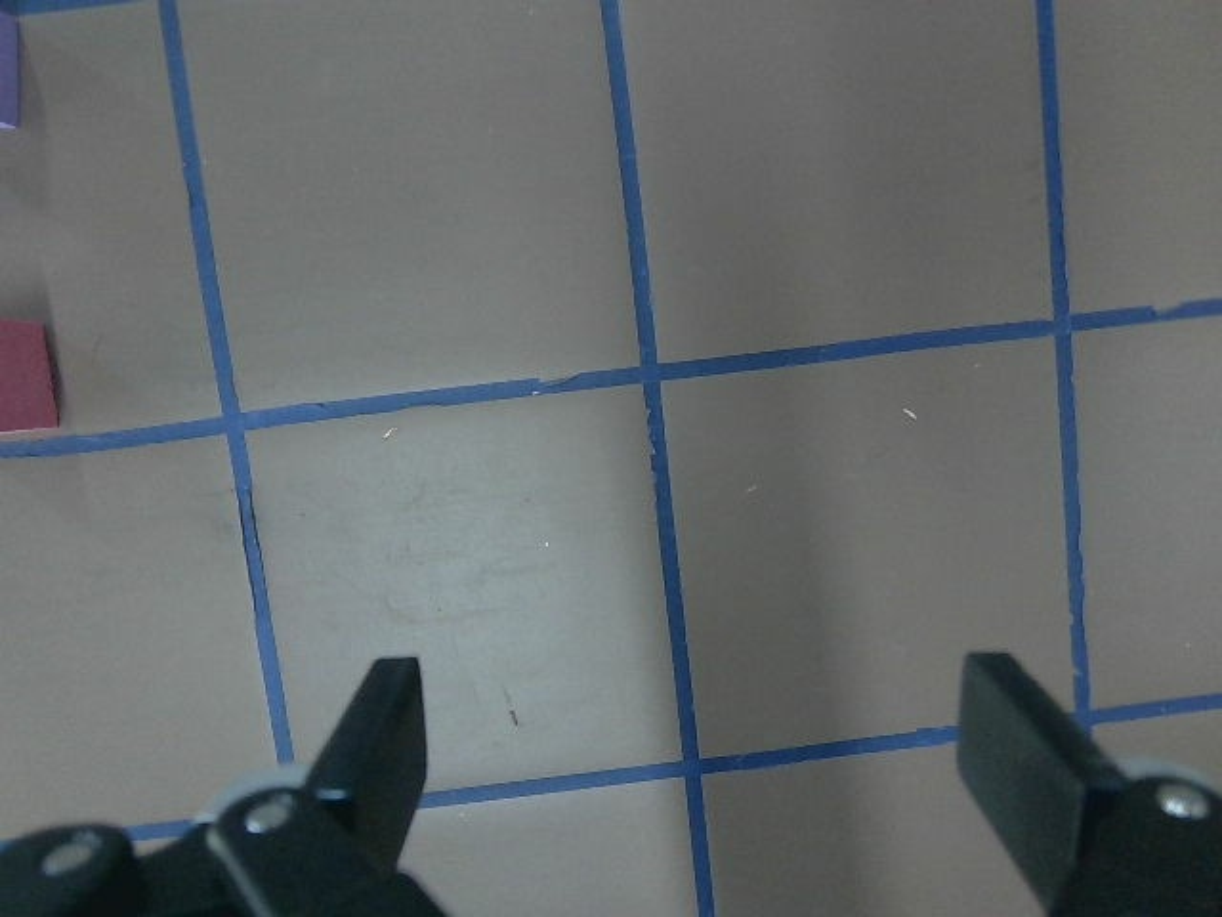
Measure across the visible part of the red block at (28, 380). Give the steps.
True span ≈ 6.0 cm
Endpoints: (28, 323), (28, 430)
Span in the image = 430 - 323 = 107 px
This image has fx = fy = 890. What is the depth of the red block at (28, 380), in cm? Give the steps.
Distance from the camera = focal length * true span / span in the image = 890 * 6.0 / 107 = 49.9 cm
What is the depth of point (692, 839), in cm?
54.3
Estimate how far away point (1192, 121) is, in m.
0.505
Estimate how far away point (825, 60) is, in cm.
49.6
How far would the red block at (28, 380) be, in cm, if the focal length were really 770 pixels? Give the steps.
Distance from the camera = focal length * true span / span in the image = 770 * 6.0 / 107 = 43.2 cm
